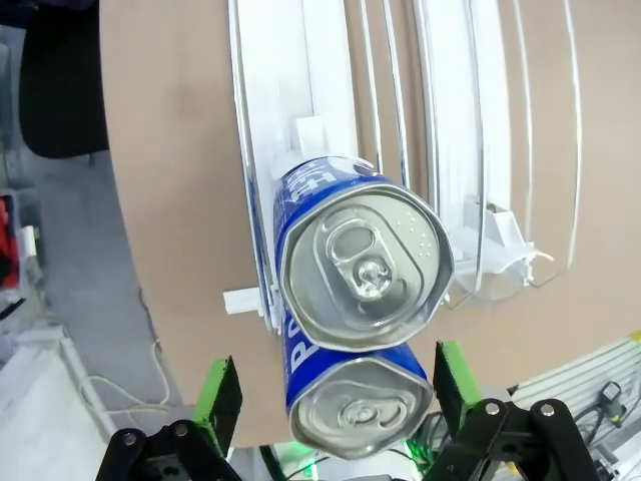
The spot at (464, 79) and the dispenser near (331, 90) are 93 millimetres apart.
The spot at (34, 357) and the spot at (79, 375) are 214 millimetres apart.
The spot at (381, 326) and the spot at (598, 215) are 305 millimetres apart.
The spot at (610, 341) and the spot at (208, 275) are 461 millimetres apart.
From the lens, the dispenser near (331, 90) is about 210 millimetres away.
